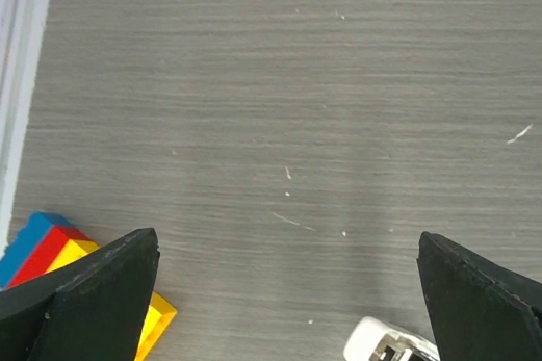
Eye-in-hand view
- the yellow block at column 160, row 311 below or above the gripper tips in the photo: below
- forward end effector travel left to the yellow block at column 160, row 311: 6.1 centimeters
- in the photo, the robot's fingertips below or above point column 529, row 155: below
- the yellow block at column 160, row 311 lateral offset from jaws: 9.6 centimeters to the left
